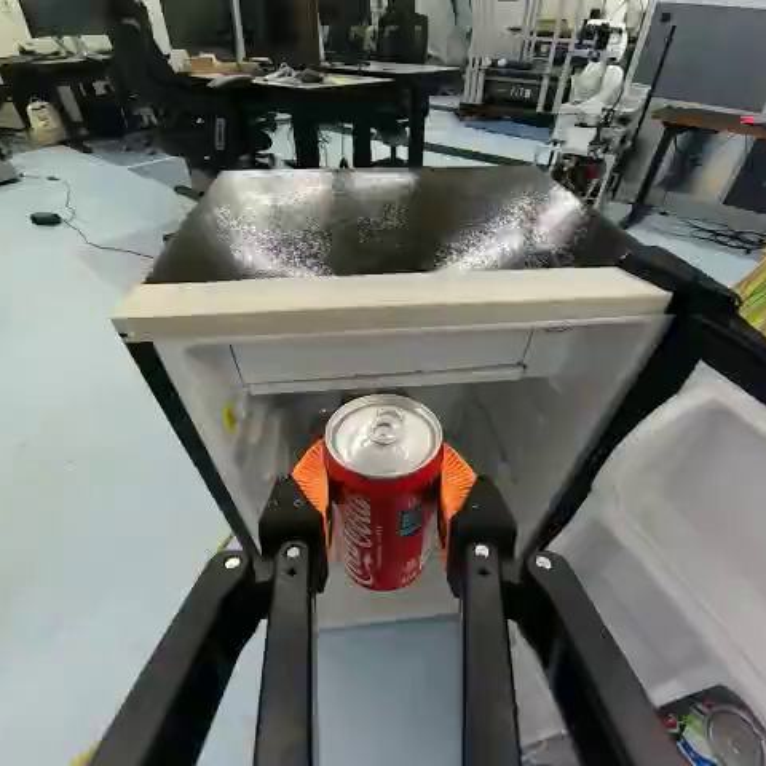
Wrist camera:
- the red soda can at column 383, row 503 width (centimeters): 4
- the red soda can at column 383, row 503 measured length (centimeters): 9
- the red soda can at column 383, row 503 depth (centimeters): 15
